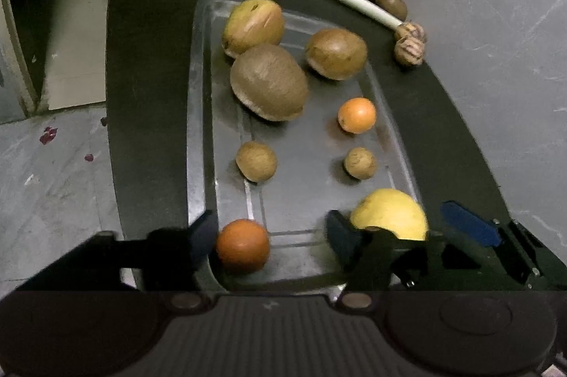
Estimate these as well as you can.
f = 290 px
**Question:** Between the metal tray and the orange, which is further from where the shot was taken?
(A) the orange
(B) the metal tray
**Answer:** (B) the metal tray

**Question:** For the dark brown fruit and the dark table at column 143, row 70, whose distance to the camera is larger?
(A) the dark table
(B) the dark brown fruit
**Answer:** (B) the dark brown fruit

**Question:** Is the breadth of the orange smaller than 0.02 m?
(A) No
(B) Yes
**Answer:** (A) No

